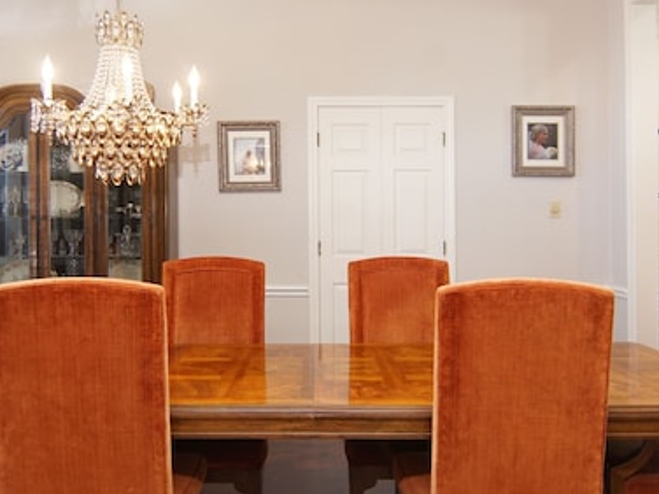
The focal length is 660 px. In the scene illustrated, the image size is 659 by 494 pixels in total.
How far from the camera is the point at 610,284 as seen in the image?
14.1ft

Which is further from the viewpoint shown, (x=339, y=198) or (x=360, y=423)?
(x=339, y=198)

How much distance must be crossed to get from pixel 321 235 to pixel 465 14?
5.45ft

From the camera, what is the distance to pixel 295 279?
421cm

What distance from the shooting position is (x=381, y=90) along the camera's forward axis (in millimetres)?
4247

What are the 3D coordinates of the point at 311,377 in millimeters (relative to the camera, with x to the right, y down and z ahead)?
(-54, 371, 1851)

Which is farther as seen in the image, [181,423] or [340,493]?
[340,493]

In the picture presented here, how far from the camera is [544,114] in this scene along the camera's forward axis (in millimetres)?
4325

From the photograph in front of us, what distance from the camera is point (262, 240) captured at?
419cm

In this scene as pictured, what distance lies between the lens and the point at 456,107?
4294mm

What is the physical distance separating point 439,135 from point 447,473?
3137 mm

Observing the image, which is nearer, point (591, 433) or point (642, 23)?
point (591, 433)

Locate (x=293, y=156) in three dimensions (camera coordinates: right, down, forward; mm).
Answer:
(-236, -573, 4202)

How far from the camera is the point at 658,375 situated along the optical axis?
190 cm

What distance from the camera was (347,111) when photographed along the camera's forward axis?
167 inches

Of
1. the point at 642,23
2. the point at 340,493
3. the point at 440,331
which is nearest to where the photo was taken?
the point at 440,331

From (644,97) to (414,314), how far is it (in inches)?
94.7

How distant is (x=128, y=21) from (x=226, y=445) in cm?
180

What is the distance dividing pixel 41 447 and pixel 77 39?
3380 millimetres

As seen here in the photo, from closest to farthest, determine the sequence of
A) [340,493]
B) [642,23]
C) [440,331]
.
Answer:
[440,331] < [340,493] < [642,23]

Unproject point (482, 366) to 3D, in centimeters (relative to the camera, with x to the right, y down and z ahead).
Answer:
(32, 25, 139)

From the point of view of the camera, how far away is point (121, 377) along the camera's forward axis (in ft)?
4.39

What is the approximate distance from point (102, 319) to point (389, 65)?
3313 mm
